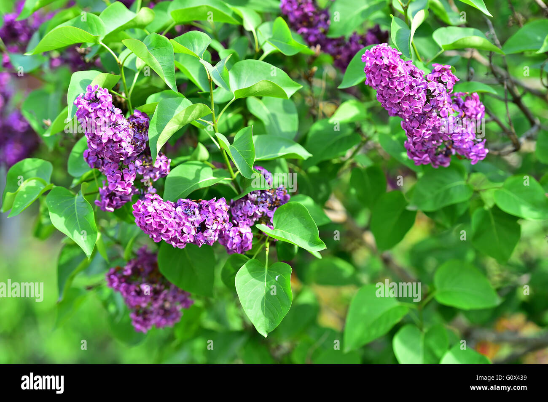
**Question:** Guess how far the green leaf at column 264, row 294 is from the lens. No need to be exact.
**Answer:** 639 millimetres or so.

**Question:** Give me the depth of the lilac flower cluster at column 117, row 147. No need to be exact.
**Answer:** Roughly 615 millimetres.

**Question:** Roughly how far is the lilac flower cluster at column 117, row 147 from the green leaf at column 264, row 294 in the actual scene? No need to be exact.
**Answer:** They're about 200 millimetres apart.

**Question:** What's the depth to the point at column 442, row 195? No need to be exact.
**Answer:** It's about 744 millimetres away.

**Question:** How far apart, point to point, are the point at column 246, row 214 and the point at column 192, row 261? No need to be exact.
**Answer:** I get 101 millimetres.

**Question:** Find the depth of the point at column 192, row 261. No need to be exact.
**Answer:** I'd estimate 716 millimetres.

